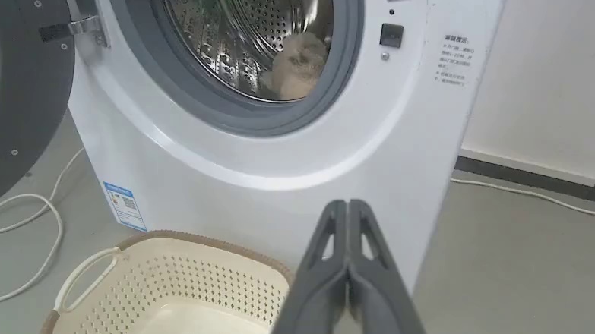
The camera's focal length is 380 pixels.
In terms of distance from the camera, by what margin does point column 585, row 306 exceed point column 384, row 21?
Point column 585, row 306 sits 257 mm further back.
At what distance from the camera does the machine at column 280, row 148 appear?
530 mm or so.
What's the distance to point column 85, row 268 from the camera position?
Close to 538 mm.
how far away is point column 39, row 111 from the camera in this shot
Approximately 522 mm.
